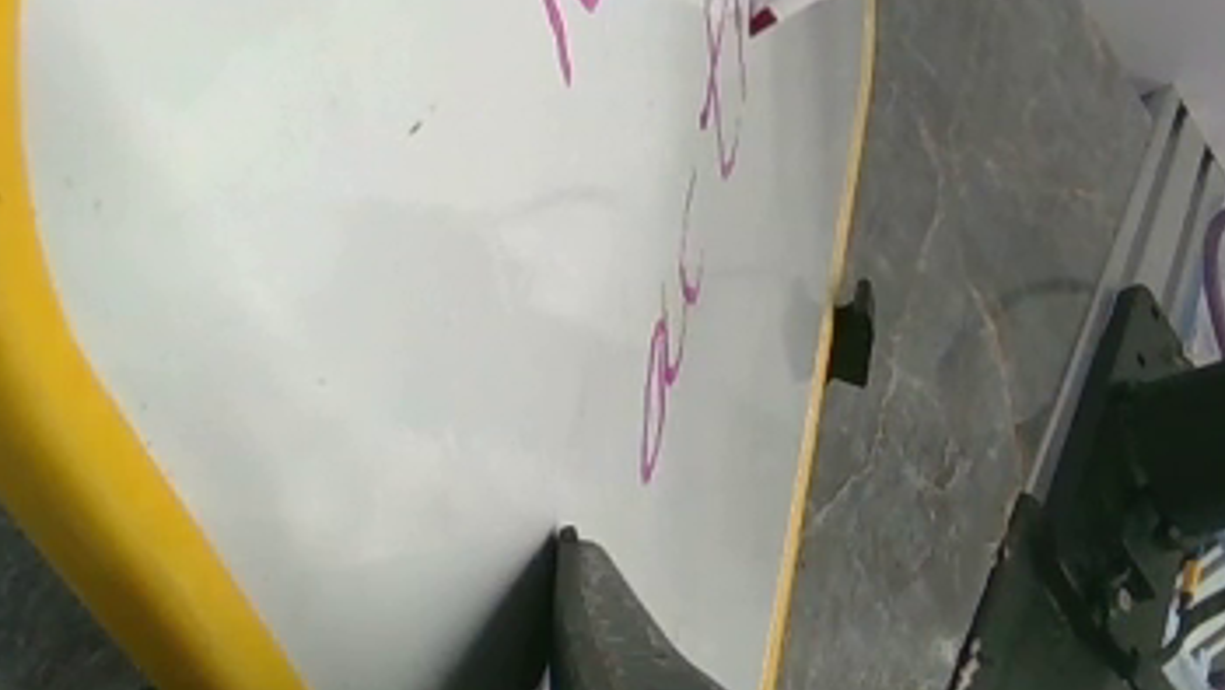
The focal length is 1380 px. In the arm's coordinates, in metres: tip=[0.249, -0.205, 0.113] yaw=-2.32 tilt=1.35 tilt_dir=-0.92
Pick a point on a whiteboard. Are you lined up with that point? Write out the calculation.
Whiteboard: at (439, 215)
Going straight down, the gripper lands at: (427, 582)
Offset right in the picture ≈ -0.030 m
Offset up in the picture ≈ 0.015 m
Picture right, in the arm's axes = (cos(yaw), sin(yaw)) = (cos(-2.32), sin(-2.32)) = (-0.681, -0.732)
Picture up, in the arm's axes = (-sin(yaw), cos(yaw)) = (0.732, -0.681)
Move = offset right × picture right + offset up × picture up = -0.030 × (-0.681, -0.732) + 0.015 × (0.732, -0.681) = (0.031, 0.012) m
New position = tip + move = (0.249, -0.205) + (0.031, 0.012) = (0.280, -0.193) m
Length of the move = √(0.031² + 0.012²) = 0.033 m
Lined up (within 0.02 m)? 0.033 ≥ 0.02, so no
